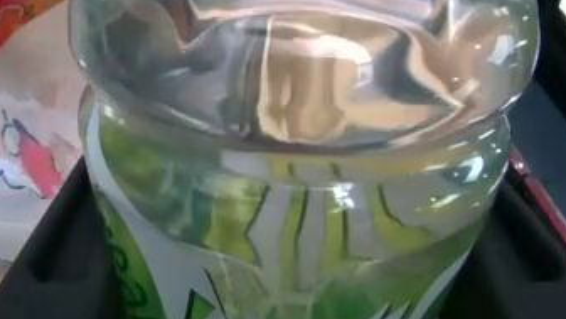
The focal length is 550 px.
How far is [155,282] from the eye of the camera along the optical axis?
81 mm

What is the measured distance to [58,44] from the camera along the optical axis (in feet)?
1.33

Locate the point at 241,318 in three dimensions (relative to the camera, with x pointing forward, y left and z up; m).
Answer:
(0.081, 0.006, -0.023)

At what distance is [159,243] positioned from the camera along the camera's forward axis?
77mm

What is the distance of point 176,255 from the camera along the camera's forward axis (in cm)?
7.7

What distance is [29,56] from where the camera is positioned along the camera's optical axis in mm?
401

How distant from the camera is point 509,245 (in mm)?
90

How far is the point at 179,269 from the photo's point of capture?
0.256ft

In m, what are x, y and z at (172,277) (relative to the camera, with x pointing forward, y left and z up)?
(0.080, 0.016, -0.017)

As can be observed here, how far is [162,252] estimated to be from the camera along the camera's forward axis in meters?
0.08

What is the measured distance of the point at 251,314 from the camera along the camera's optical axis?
3.17 inches
